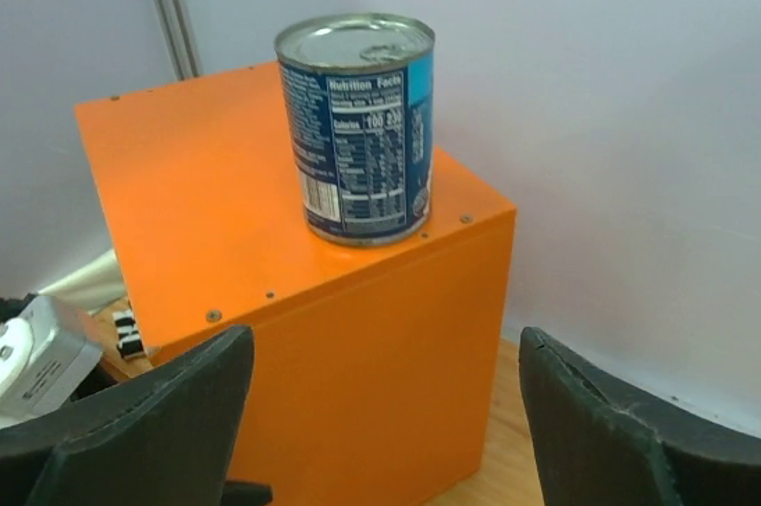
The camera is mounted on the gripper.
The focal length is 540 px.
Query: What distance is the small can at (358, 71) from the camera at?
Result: 25.8 cm or so.
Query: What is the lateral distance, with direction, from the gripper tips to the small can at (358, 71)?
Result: 1.7 cm to the left.
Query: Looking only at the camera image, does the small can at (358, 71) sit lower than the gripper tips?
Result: No.
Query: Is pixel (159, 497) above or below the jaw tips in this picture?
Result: Pixel (159, 497) appears below the jaw tips in the picture.
